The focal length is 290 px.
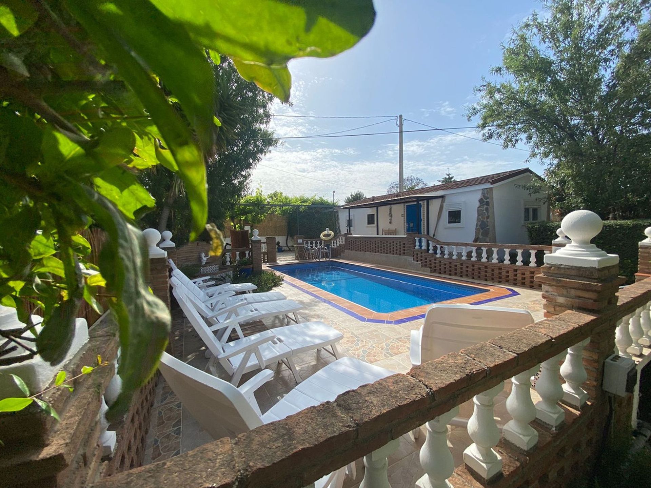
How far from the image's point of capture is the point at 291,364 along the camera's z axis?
11.5ft

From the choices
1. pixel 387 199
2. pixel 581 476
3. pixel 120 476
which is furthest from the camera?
pixel 387 199

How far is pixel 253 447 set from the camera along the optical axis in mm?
887

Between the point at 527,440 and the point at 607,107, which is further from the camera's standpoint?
the point at 607,107

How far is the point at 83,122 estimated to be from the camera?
34 cm

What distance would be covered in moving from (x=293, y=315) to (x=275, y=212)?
15.3m

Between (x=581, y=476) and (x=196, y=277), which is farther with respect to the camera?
(x=196, y=277)

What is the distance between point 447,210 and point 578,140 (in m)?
4.91

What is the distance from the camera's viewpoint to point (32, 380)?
757 mm

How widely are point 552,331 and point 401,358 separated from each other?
252 cm

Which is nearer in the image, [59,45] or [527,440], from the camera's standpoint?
[59,45]

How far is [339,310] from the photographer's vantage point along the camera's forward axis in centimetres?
653

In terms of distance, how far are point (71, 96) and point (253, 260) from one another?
29.8ft

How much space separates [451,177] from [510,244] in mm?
30994

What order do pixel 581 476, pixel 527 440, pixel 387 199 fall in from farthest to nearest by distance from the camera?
pixel 387 199, pixel 581 476, pixel 527 440

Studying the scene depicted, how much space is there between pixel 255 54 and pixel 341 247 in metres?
15.7

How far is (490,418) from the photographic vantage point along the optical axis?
5.10 ft

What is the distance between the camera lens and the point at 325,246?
15.8 metres

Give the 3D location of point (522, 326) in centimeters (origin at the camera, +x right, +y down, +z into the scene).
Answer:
(167, 70, 248)

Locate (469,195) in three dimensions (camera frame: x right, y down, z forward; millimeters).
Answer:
(6011, -2023, 12250)

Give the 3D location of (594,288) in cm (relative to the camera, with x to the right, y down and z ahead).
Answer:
(184, 31, 201)

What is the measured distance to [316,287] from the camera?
28.9 ft

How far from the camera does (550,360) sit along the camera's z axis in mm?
1862
